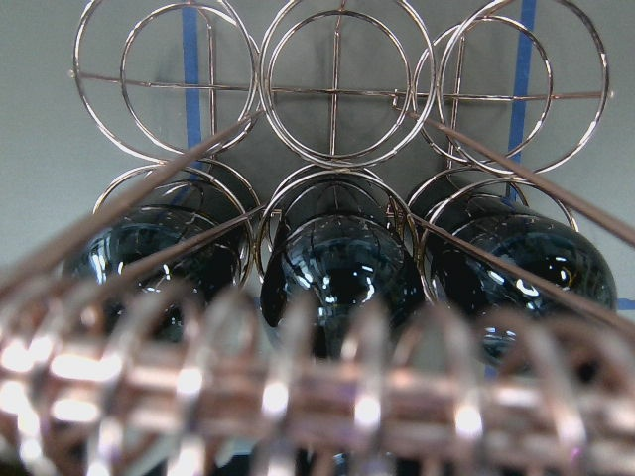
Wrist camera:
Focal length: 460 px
How far away from the viewer does pixel column 371, row 45 sit? No need to be exact. 13 inches
Estimate depth: pixel column 583, row 180. No need to be exact. 14 inches
Between pixel column 243, row 276 and pixel column 371, row 45, what's the distance? No need to be exact. 8 inches
What's the depth to pixel column 243, row 276? No need to be exact. 9 inches
From this vantage point, how far off is pixel column 342, row 296? No need to be exact. 7 inches
Roughly how far is pixel column 589, row 269 from pixel column 45, row 96 in the actual scene? No need to be exact. 14 inches
What's the camera's distance to pixel column 41, row 416? No need to be exact. 4 inches
